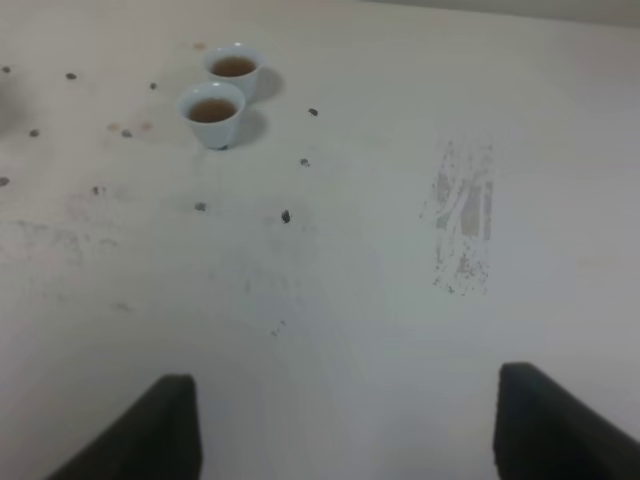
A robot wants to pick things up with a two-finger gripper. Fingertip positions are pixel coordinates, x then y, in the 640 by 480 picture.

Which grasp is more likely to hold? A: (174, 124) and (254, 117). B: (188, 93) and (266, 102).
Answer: A

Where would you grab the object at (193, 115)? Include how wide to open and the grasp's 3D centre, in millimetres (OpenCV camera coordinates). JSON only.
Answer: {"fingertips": [[170, 132], [258, 118]], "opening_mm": 87, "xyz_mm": [-105, -97, 500]}

